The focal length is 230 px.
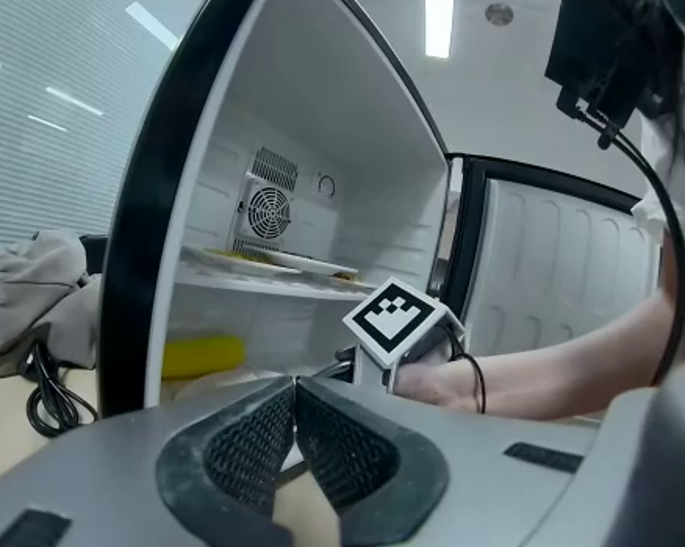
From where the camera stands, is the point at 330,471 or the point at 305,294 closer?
the point at 330,471

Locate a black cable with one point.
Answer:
[52, 394]

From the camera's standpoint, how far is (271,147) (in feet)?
1.075

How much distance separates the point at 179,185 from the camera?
0.080 meters

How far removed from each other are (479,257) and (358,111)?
0.884ft

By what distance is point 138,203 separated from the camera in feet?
0.225

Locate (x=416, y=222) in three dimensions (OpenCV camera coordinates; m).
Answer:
(0.127, -0.084, 0.397)

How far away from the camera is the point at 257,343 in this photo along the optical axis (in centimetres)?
38.2

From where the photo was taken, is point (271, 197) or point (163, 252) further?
point (271, 197)

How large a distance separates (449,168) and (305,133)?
244 mm

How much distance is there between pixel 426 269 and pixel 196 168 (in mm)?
362

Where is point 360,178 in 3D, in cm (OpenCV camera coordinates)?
(4.0, -18.8, 45.6)

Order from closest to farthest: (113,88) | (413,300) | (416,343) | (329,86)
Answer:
(416,343) → (413,300) → (329,86) → (113,88)

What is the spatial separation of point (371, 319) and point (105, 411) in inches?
7.34

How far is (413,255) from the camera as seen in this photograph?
1.303ft

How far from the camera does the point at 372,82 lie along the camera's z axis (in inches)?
8.24

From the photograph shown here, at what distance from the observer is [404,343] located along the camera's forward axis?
0.172 m

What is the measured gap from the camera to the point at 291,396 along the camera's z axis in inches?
3.87
